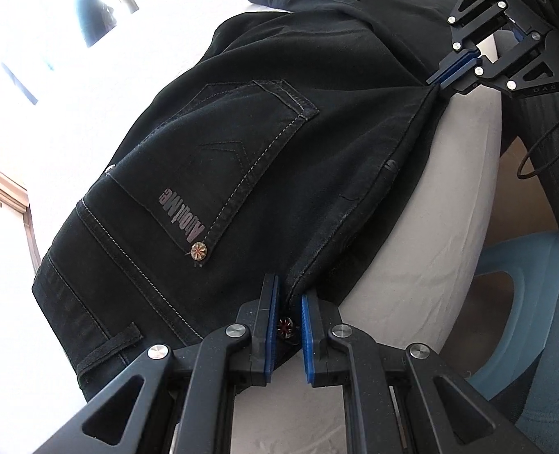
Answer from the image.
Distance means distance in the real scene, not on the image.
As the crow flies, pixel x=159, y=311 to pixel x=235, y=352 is 9 cm.
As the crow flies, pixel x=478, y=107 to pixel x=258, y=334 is 23 cm.
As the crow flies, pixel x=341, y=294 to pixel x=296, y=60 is 18 cm.
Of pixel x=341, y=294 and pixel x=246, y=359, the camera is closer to pixel x=246, y=359.
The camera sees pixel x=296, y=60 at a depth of 18 cm.
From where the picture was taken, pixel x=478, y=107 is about 15 cm away.
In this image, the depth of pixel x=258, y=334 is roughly 8 cm.
